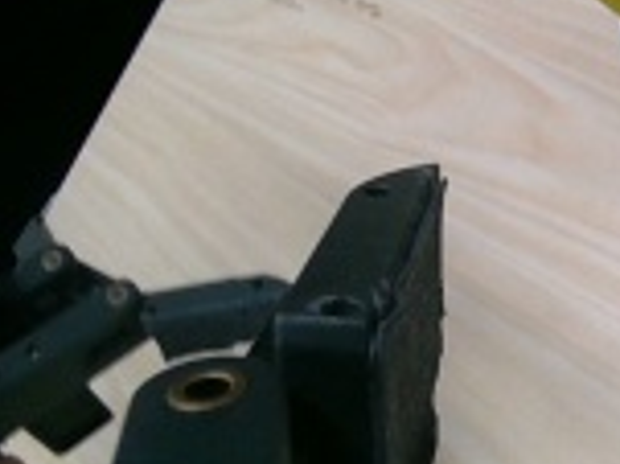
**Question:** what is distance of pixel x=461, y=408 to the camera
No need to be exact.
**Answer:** Maybe 11 inches.

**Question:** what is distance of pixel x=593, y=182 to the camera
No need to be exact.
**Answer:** Maybe 10 inches.

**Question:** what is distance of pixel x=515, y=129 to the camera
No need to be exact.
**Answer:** Maybe 11 inches.

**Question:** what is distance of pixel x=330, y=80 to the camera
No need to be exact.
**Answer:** Maybe 15 inches.

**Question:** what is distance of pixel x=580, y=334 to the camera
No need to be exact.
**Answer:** Maybe 10 inches.

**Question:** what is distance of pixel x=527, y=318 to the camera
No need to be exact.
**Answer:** Maybe 11 inches.

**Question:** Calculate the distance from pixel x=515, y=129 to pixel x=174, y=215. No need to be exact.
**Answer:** Close to 7 inches.

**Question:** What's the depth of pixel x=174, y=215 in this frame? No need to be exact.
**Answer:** It's roughly 17 inches from the lens.

